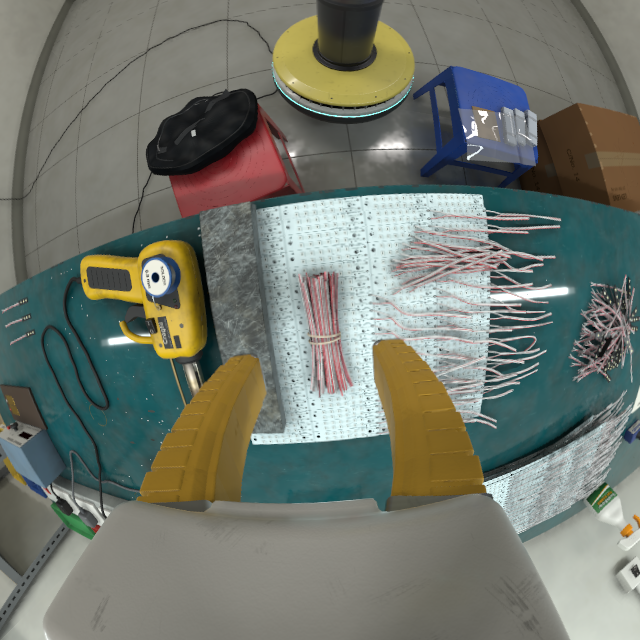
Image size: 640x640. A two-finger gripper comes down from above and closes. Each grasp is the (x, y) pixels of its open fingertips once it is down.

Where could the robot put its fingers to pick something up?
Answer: [[296, 336], [351, 330]]

